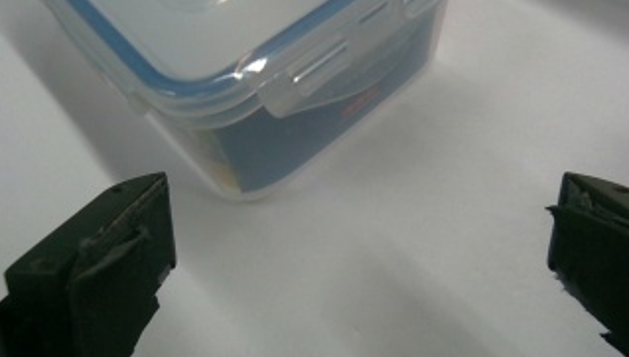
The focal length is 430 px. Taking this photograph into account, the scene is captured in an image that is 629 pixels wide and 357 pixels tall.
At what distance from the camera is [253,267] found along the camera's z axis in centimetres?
15.3

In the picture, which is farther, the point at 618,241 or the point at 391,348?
the point at 391,348

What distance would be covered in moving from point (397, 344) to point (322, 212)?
52 millimetres

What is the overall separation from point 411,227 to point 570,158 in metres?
0.069

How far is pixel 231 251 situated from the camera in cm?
15.6

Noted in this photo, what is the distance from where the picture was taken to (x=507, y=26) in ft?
0.653

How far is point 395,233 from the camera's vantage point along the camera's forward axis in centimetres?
15.4

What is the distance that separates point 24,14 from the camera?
0.231 m

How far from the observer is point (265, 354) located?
0.138 m

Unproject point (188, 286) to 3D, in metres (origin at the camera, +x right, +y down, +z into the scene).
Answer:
(-0.044, 0.038, 0.151)

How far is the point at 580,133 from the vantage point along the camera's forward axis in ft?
0.548

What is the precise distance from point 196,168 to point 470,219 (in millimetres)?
108

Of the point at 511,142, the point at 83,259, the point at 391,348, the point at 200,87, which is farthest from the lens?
the point at 511,142

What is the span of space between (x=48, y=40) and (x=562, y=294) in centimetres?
25.7

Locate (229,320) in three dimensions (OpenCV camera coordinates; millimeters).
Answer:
(-28, 47, 144)

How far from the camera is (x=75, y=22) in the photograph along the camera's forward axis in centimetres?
12.3

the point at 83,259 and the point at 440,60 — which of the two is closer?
the point at 83,259

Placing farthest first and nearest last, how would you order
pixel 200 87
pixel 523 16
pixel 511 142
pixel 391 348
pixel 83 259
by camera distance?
pixel 523 16
pixel 511 142
pixel 391 348
pixel 200 87
pixel 83 259

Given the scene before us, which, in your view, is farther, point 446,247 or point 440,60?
point 440,60

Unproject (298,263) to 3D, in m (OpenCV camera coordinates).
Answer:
(-0.005, 0.030, 0.152)

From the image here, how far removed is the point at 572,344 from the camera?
0.430 ft

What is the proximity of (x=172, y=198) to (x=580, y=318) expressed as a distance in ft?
0.489

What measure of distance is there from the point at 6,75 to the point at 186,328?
160mm
